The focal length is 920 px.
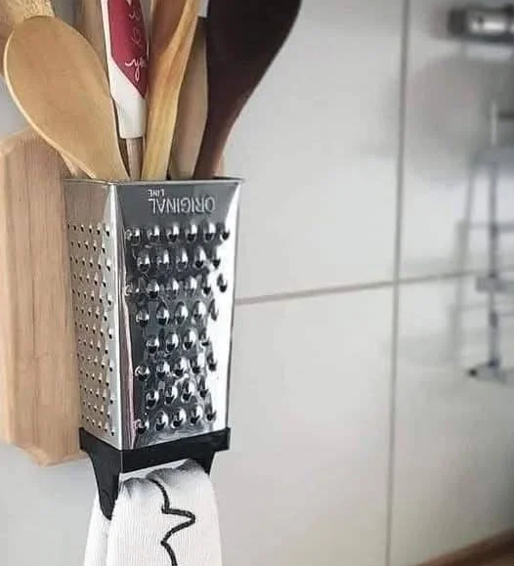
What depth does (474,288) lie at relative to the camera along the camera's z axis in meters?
0.97

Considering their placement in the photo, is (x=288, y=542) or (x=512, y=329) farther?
(x=512, y=329)

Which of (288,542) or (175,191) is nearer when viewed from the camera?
(175,191)

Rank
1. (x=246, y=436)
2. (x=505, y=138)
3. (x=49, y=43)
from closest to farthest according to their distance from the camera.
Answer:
(x=49, y=43) → (x=246, y=436) → (x=505, y=138)

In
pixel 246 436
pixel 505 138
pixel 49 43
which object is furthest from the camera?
pixel 505 138

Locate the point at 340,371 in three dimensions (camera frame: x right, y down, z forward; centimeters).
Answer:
(8, 8, 86)

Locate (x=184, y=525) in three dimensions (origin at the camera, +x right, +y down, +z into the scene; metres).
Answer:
(-0.05, 0.17, 0.63)

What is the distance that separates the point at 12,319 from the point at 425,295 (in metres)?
0.45

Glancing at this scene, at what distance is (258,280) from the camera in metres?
0.79

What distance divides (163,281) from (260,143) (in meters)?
0.21

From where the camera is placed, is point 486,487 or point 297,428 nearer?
point 297,428

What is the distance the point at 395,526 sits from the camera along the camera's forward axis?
94 cm

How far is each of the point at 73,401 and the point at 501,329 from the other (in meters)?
0.54

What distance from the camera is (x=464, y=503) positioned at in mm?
1004

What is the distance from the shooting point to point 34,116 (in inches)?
22.5

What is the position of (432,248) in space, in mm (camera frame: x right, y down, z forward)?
(177, -34, 927)

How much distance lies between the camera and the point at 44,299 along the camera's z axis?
636 millimetres

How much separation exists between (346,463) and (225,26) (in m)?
0.44

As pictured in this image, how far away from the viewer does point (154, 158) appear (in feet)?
2.06

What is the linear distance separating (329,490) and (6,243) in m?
0.41

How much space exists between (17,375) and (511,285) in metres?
0.50

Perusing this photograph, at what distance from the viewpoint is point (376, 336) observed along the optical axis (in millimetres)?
887

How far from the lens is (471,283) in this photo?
971 mm
